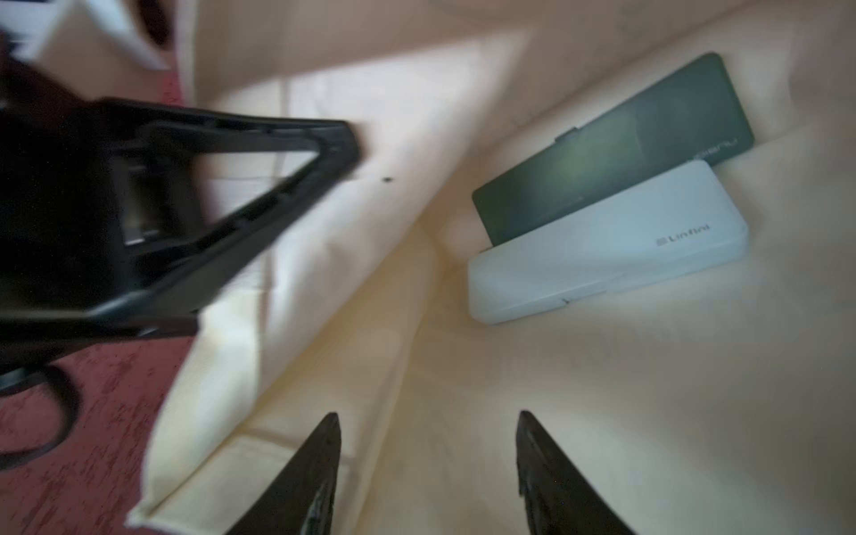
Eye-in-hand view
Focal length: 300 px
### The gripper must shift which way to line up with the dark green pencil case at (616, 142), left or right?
right

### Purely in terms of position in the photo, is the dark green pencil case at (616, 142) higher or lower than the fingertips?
higher

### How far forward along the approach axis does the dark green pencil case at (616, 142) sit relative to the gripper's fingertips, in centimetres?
19.1

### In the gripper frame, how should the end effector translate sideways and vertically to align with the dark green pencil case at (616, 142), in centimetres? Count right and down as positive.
(15.3, -6.0)

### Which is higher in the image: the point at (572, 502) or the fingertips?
the fingertips

